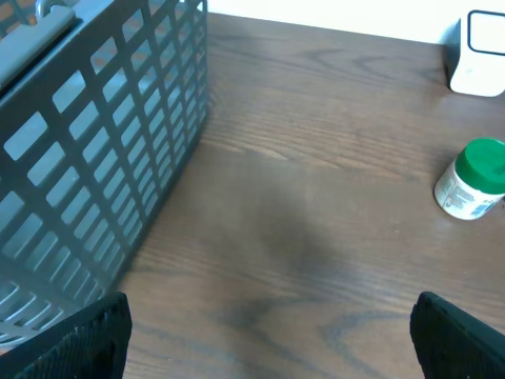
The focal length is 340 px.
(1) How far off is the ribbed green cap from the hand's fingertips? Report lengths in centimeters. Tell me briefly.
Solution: approx 37.4 centimeters
